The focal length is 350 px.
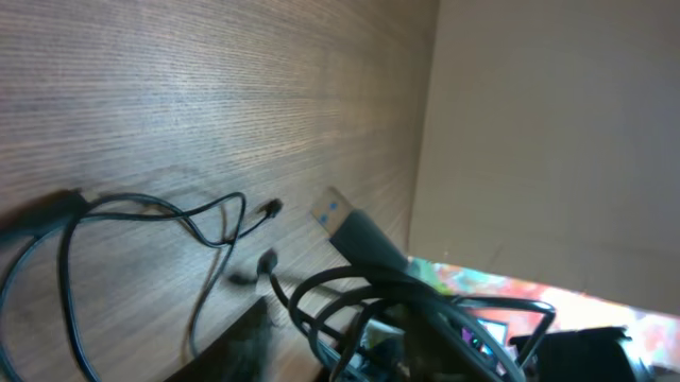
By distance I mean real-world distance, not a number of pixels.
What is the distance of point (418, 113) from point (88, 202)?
707mm

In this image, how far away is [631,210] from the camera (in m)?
0.756

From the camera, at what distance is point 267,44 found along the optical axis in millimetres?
264

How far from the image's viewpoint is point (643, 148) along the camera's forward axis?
0.722 m

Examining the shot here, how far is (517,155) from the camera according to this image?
0.813 meters

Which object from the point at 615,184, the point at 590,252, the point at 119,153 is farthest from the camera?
the point at 590,252

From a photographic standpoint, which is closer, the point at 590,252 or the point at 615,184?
the point at 615,184

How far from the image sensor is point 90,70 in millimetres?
155

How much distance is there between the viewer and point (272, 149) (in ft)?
0.968

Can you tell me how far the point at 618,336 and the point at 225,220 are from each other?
0.809ft

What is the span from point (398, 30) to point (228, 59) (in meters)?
0.399

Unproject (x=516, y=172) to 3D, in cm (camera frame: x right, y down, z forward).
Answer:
(42.2, -4.7, 82.2)

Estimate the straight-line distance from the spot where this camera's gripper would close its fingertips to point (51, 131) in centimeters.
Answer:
14.5

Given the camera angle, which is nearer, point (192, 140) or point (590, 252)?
point (192, 140)

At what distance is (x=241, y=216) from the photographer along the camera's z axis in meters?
0.274

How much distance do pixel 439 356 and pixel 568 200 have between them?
895 mm

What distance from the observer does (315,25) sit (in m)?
0.321

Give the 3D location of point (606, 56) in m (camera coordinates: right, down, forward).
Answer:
(0.551, -0.281, 0.708)

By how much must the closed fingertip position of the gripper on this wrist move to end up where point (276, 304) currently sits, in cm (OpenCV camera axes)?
(-6.4, 8.1, 25.6)

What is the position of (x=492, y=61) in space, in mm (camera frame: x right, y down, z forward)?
(348, -301, 785)

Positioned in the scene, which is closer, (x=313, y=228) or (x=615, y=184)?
(x=313, y=228)

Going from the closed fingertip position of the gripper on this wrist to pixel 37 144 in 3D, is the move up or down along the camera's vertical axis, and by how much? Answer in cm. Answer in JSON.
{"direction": "up", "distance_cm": 5.3}

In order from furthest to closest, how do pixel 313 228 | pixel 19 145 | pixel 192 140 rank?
pixel 313 228 → pixel 192 140 → pixel 19 145

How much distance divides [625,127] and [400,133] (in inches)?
19.36

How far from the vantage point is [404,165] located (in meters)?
0.754

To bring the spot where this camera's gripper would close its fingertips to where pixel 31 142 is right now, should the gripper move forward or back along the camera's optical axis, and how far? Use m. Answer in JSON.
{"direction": "forward", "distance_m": 0.044}

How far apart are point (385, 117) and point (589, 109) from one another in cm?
49.8
